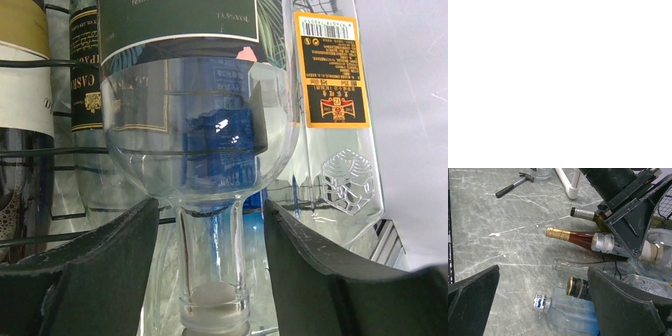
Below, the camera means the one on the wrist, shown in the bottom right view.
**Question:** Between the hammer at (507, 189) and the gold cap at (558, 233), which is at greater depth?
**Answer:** the hammer

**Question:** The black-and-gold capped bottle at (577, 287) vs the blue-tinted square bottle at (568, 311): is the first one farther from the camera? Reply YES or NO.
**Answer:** NO

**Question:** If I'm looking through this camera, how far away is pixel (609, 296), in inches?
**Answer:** approximately 3.9 inches

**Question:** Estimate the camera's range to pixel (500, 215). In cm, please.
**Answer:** approximately 48.8 centimeters

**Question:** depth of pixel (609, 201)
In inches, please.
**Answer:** approximately 8.9 inches

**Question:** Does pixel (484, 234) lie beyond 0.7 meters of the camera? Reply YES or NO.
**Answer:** NO

